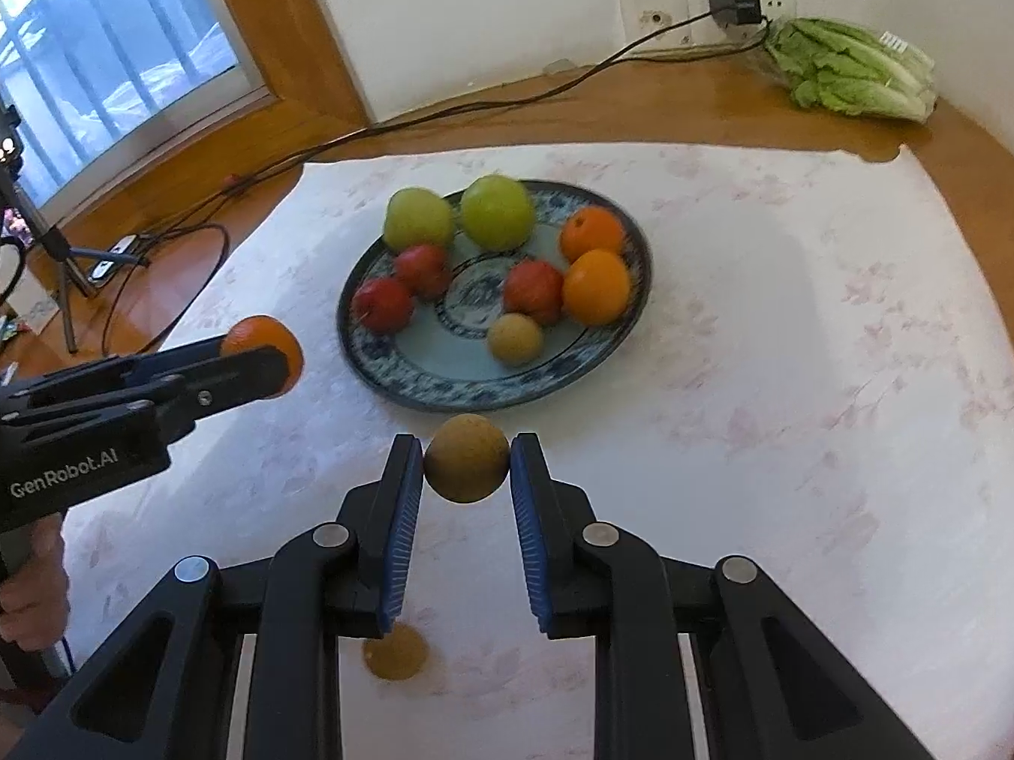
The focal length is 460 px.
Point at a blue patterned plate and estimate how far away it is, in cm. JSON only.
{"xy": [436, 364], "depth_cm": 23.5}
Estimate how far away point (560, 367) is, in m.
0.21
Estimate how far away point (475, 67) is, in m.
0.49
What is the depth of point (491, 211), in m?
0.26
